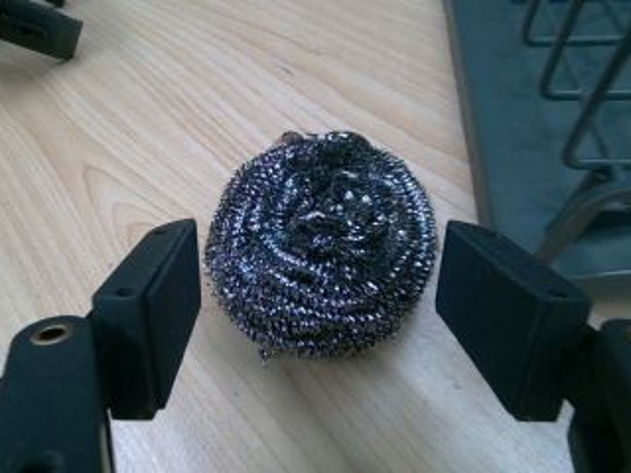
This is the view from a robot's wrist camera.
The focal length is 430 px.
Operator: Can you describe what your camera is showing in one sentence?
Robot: A shiny metal scouring pad sits on a light wooden surface between two black gripper fingers, with a dark tray and wire rack at the right edge.
Operator: Which of these is closer to the viewer: the round steel-wool scrubber at [322, 245] or the surface at [332, 123]?
Robot: The round steel-wool scrubber at [322, 245]
Operator: How much farther from the viewer is the surface at [533, 121] than the surface at [174, 241]? [inches]
Robot: 3.0 inches
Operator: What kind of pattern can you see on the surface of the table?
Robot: The table has a light wood-grain pattern.
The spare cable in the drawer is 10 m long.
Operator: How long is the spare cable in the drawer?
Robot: 10 m
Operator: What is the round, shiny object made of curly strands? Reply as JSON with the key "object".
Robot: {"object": "steel wool scrubber"}
Operator: Measure how far the surface at [332, 123] and the round steel-wool scrubber at [322, 245] are from each other. [inches]
Robot: 4.3 inches
